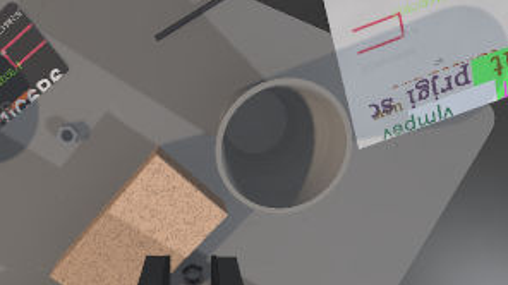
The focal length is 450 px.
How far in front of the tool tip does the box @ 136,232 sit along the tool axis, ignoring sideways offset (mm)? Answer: It's 155 mm.
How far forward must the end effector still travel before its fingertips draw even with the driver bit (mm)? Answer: Close to 183 mm.
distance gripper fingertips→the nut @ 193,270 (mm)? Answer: Roughly 200 mm.
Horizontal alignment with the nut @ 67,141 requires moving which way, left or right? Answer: I'd say left.
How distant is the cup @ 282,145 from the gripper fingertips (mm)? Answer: roughly 187 mm
